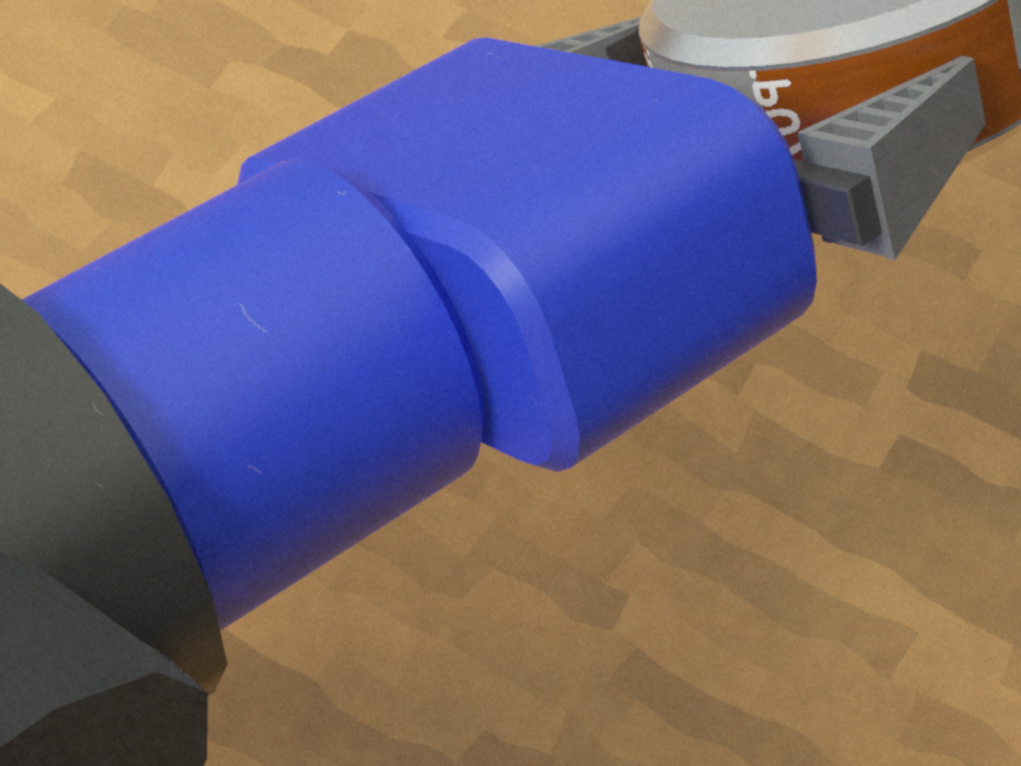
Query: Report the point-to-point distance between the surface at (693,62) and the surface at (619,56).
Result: about 47 millimetres
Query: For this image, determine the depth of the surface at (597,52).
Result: about 438 millimetres
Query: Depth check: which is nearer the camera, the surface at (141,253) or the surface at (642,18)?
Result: the surface at (141,253)
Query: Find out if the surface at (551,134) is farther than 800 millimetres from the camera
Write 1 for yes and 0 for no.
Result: 0
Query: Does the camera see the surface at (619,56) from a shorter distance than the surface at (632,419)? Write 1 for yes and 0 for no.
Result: 0
